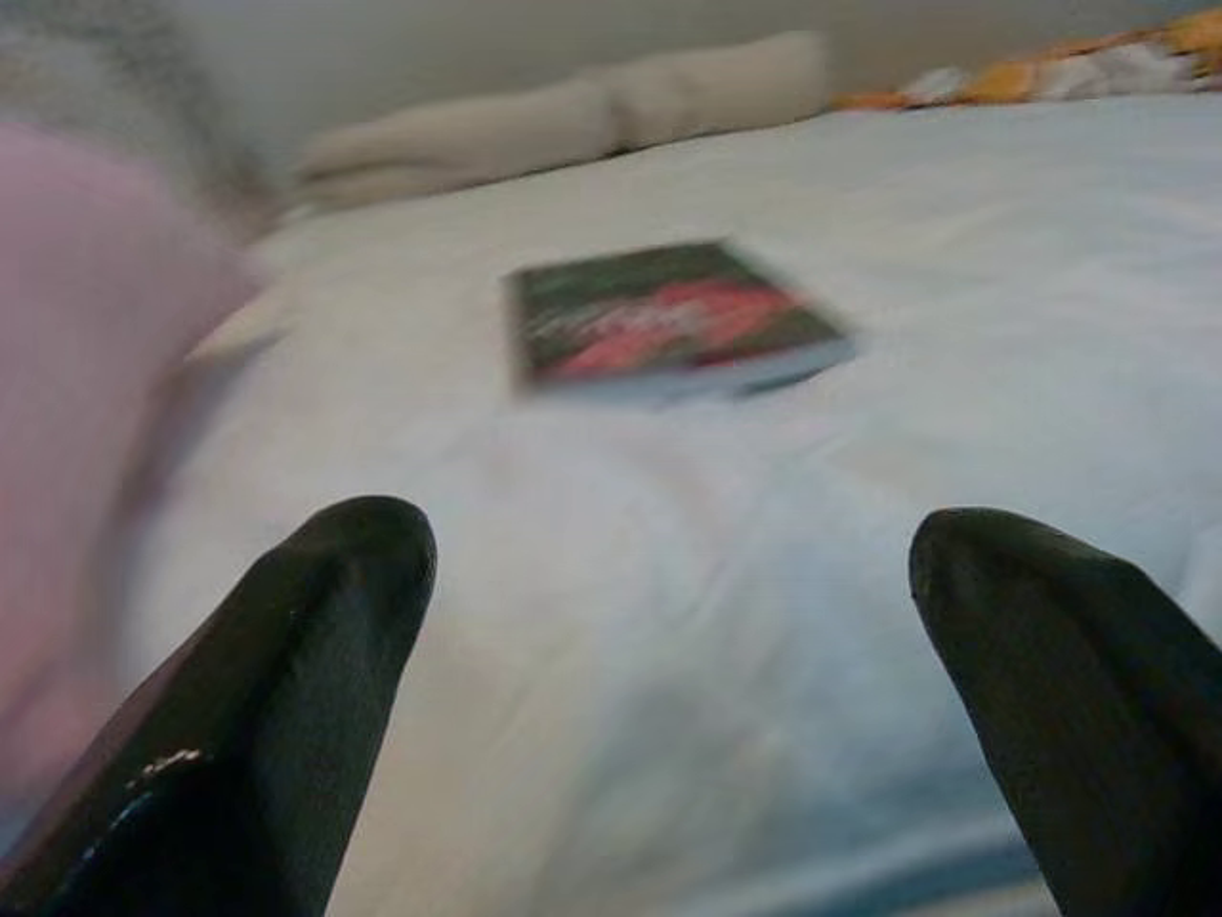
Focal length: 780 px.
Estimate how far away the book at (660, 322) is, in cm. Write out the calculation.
Real span ≈ 14.9 cm
Endpoints: (516, 335), (815, 310)
Span in pixels = √((815 - 516)² + (335 - 310)²) = 300 px
Distance = focal length × real span / span in pixels = 780 × 14.9 / 300 = 38.7 cm
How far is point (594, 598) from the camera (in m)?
0.231
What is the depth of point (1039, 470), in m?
0.259
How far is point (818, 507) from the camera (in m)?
0.251
